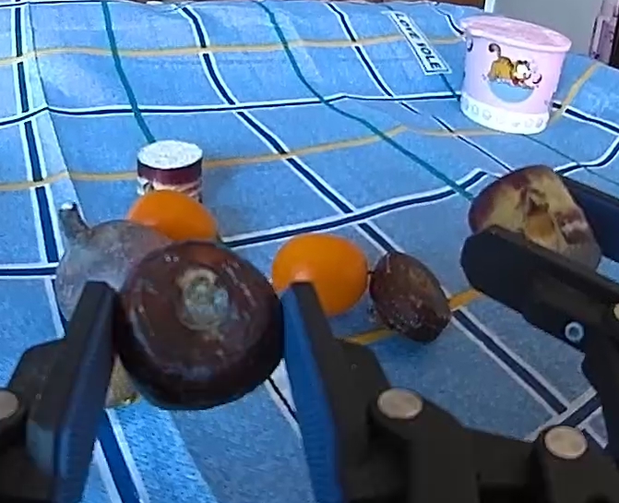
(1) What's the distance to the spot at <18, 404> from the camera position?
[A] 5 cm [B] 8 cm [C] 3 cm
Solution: [B] 8 cm
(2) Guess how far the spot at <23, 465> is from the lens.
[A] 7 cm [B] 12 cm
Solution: [A] 7 cm
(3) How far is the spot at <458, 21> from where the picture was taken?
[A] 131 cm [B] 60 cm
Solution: [B] 60 cm
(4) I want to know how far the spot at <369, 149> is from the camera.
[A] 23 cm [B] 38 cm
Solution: [B] 38 cm
